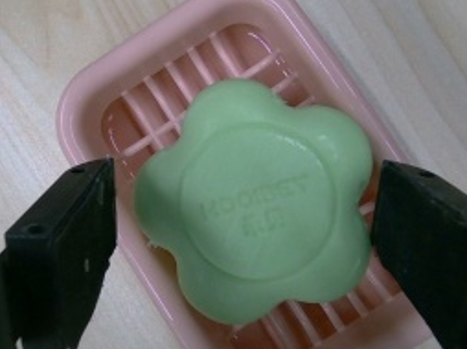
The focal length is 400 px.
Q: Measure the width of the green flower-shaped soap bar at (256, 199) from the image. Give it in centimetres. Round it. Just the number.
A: 6
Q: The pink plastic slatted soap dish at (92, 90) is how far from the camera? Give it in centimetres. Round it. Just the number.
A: 12
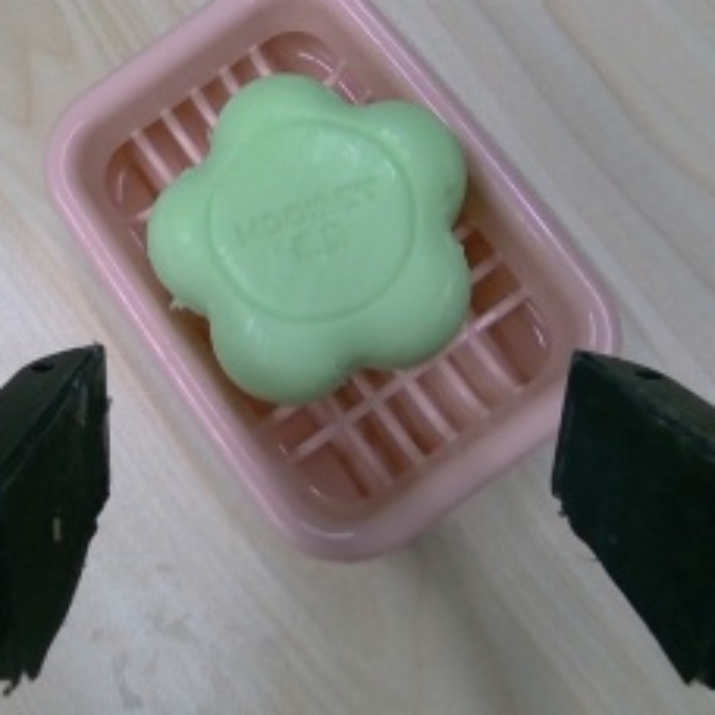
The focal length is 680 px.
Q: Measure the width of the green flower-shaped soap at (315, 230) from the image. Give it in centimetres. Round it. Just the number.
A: 6
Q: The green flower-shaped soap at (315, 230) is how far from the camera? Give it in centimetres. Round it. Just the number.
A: 13
